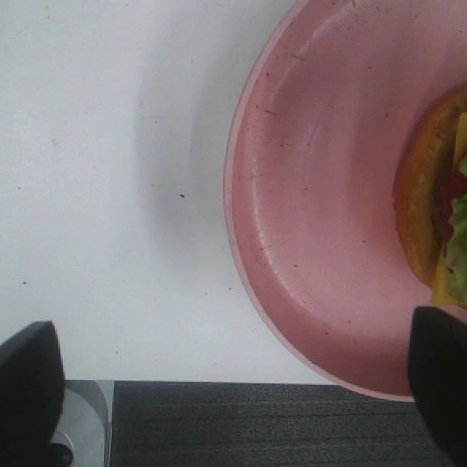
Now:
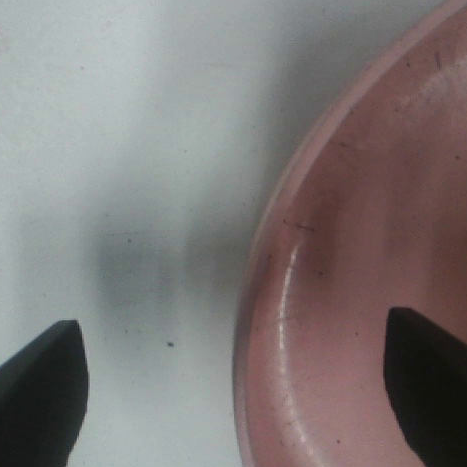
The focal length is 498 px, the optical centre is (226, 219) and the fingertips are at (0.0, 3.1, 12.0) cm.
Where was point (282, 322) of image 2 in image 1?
[255, 178]
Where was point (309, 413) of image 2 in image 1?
[275, 243]
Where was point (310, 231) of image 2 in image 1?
[272, 115]
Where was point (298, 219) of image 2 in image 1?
[264, 105]
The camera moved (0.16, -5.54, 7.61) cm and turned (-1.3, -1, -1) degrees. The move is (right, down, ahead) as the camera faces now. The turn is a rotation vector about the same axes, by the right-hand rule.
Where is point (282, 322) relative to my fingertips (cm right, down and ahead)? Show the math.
Same point in image 1: (255, 178)
Lens distortion: small
Without the rotation = (255, 178) rotated by (1.3, 1, 1) degrees = (265, 167)
Shift in y = 167 - 322 = -155 px
Pixels from centre = 167 - 219 = -52 px
Depth = (focal length * move down - pixels from centre * move ahead) / shift = (498 * (-5.54) - (-52) * 7.61) / (-155) = (-2758.92 - (-395.72)) / (-155) = -2363.2 / (-155) = 15.2 cm
Right of the camera = (x - centre x) * depth / focal length = (282 - 226) * 15.2 / 498 = 1.7 cm
Down from the camera = (y - centre y) * depth / focal length = (322 - 219) * 15.2 / 498 = 3.1 cm
Offset = (right, down, depth) - fingertips = (1.7, 3.1, 15.2) - (0.0, 3.1, 12.0) = (1.7, 0.0, 3.2) cm
Would closing now pinch that exact spot? no
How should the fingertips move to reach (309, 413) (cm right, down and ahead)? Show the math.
Same point in image 1: (275, 243)
Lens distortion: small
Without the rotation = (275, 243) rotated by (1.3, 1, 1) degrees = (283, 233)
Shift in y = 233 - 413 = -180 px
Pixels from centre = 233 - 219 = 14 px
Depth = (focal length * move down - pixels from centre * move ahead) / shift = (498 * (-5.54) - 14 * 7.61) / (-180) = (-2758.92 - 106.54) / (-180) = -2865.46 / (-180) = 15.9 cm
Right of the camera = (x - centre x) * depth / focal length = (309 - 226) * 15.9 / 498 = 2.6 cm
Down from the camera = (y - centre y) * depth / focal length = (413 - 219) * 15.9 / 498 = 6.2 cm
Offset = (right, down, depth) - fingertips = (2.6, 6.2, 15.9) - (0.0, 3.1, 12.0) = (2.6, 3.1, 3.9) cm
Would closing now pinch that exact spot? no
